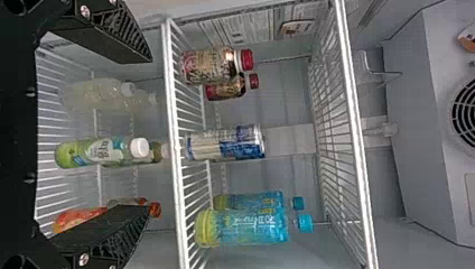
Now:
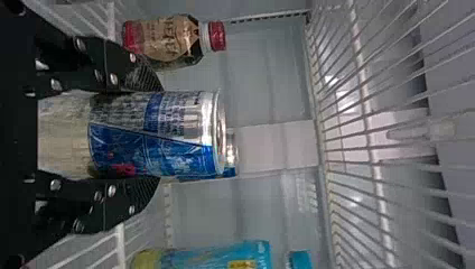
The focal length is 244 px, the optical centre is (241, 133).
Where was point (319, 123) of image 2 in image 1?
[316, 126]
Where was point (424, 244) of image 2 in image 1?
[382, 201]
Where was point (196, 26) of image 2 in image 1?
[243, 78]
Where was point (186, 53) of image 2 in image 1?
[238, 92]
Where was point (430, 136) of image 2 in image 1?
[384, 133]
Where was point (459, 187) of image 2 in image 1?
[401, 165]
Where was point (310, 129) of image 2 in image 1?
[310, 129]
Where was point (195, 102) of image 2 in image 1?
[251, 130]
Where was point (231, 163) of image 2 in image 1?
[263, 150]
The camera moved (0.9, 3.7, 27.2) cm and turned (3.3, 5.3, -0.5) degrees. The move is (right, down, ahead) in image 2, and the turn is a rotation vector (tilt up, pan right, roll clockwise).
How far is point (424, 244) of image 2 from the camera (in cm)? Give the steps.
Match in image 1: (382, 201)
Lens distortion: small
Corrected for the turn = (382, 201) rotated by (-3.3, -5.3, 0.5) degrees = (355, 214)
Parallax in x = 355 - 424 = -69 px
Pixels from centre = 355 - 241 = 114 px
Depth = (focal length · move right - pixels from centre · move ahead) / parallax = (244 · 0.9 - 114 · 27.2) / (-69) = (219.6 - 3100.8) / (-69) = -2881.2 / (-69) = 41.8 cm
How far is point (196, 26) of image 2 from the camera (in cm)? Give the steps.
Match in image 1: (243, 78)
Lens distortion: small
Corrected for the turn = (243, 78) rotated by (-3.3, -5.3, 0.5) degrees = (221, 92)
Parallax in y = 92 - 26 = 66 px
Pixels from centre = 92 - 133 = -41 px
Depth = (focal length · move down - pixels from centre · move ahead) / parallax = (244 · 3.7 - (-41) · 27.2) / 66 = (902.8 - (-1115.2)) / 66 = 2018 / 66 = 30.6 cm
